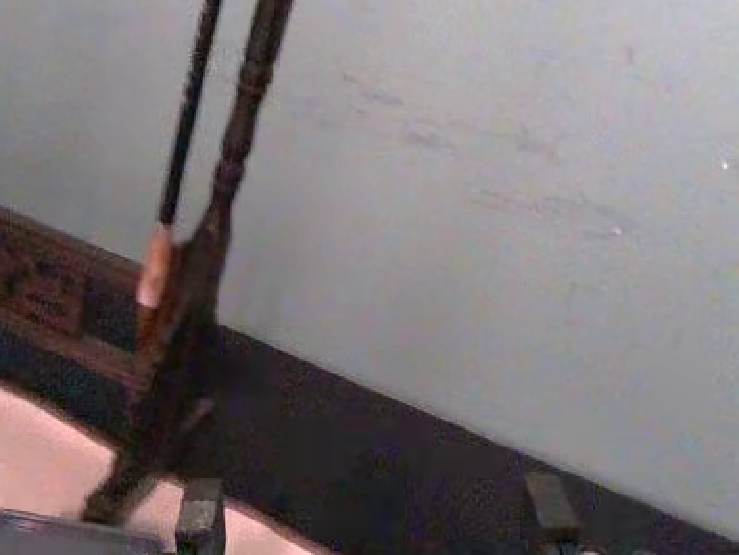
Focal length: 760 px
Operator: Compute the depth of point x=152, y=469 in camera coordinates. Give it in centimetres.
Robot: It's roughly 34.5 centimetres from the lens.
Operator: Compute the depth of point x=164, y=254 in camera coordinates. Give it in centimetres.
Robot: It's roughly 30.7 centimetres from the lens.
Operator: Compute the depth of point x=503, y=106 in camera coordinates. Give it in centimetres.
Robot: It's roughly 42.4 centimetres from the lens.
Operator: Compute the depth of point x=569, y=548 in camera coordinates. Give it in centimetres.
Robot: It's roughly 14.6 centimetres from the lens.
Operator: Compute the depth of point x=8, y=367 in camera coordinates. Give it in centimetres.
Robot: It's roughly 40.3 centimetres from the lens.
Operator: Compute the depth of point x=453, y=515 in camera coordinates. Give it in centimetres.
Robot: It's roughly 41.0 centimetres from the lens.
